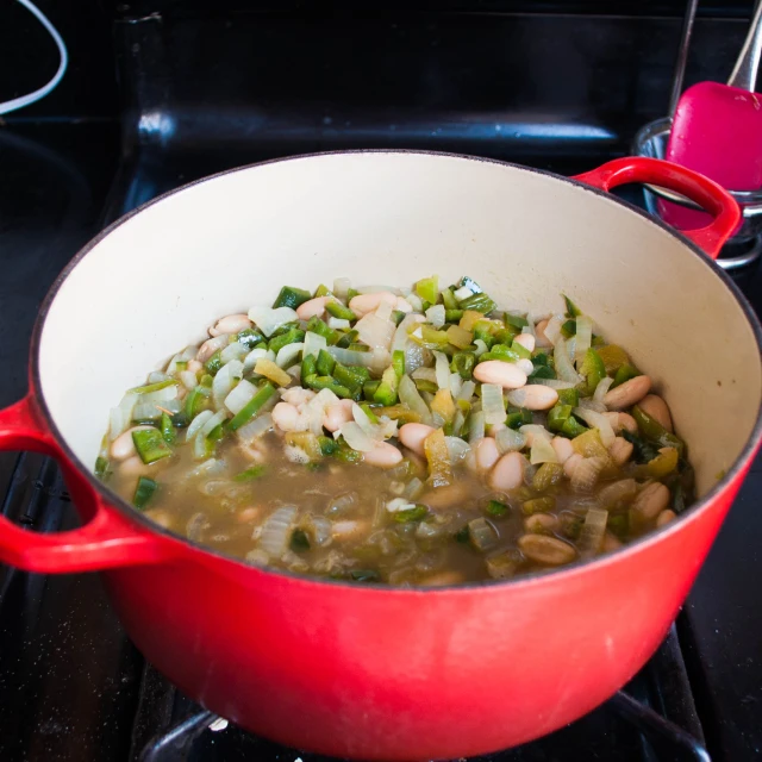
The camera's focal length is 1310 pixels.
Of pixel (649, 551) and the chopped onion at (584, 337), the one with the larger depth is the chopped onion at (584, 337).
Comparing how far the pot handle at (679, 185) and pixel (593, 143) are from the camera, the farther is pixel (593, 143).
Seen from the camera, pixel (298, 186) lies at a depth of 21.1 in.
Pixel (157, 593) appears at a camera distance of 15.4 in.
